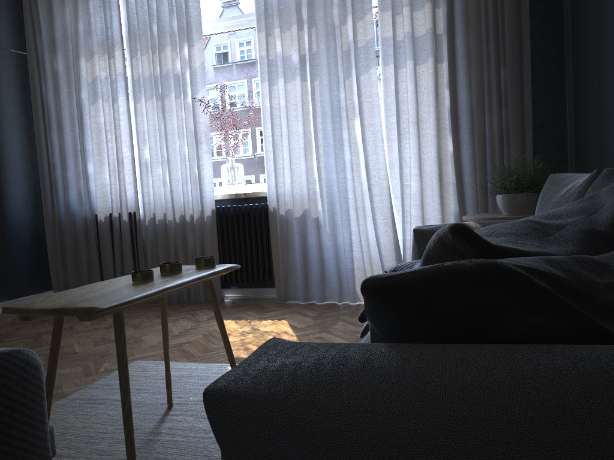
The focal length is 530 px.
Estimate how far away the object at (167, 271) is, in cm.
173.0
